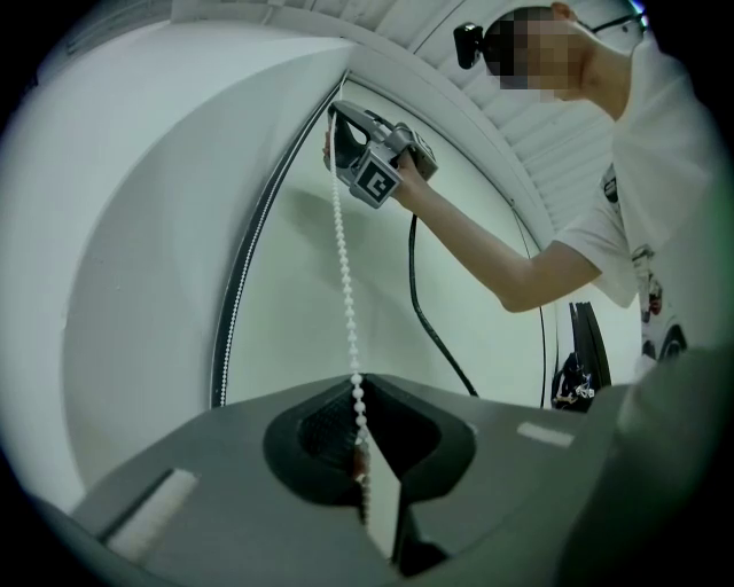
[request] The surface at [439, 185] is how far from the camera?
[reply] 57 cm
[request] camera to the surface at [499, 174] distance pls
[reply] 99 cm
[request] Can you tell how far the surface at [514, 203] is from the camera?
[reply] 118 cm
[request] Which lies at the greater depth: the surface at [424, 161] or the surface at [460, 147]?
[reply] the surface at [460, 147]
[request] What's the camera's distance to the surface at [373, 189]?
[reply] 21 cm
[request] How distant is the surface at [373, 189] from the surface at [443, 164]?
[reply] 74 cm
[request] How far is the surface at [443, 164] from me, looking through this camera?
[reply] 67 cm
[request] Give the 3D distance separating the surface at [439, 185] and the surface at [514, 203].
[reply] 129 cm
